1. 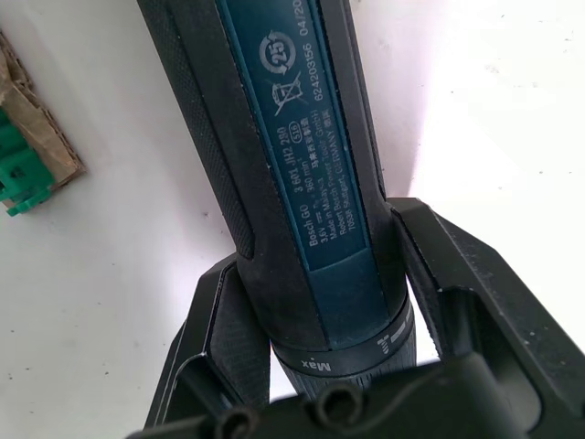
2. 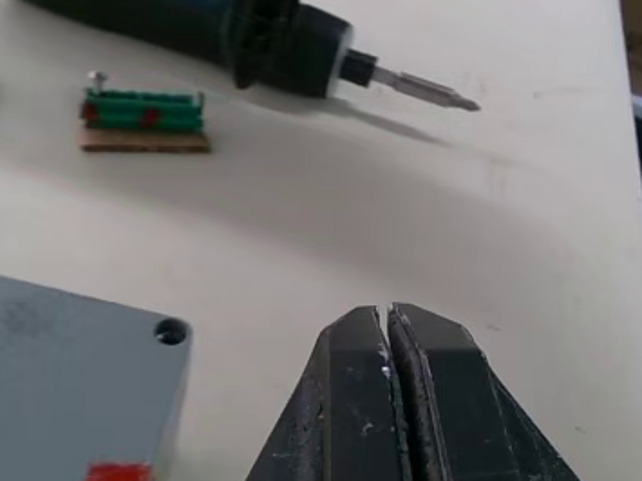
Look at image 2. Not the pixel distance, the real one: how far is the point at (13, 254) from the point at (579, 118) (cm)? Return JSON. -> {"result_cm": 29.5}
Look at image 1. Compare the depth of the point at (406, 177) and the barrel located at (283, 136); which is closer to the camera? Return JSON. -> {"result": "barrel located at (283, 136)"}
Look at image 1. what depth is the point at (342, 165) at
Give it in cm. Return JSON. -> {"result_cm": 6.4}
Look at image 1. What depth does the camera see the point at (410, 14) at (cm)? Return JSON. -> {"result_cm": 8.3}
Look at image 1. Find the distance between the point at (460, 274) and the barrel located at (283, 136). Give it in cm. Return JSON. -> {"result_cm": 3.8}
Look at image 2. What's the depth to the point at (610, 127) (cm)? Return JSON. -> {"result_cm": 38.9}
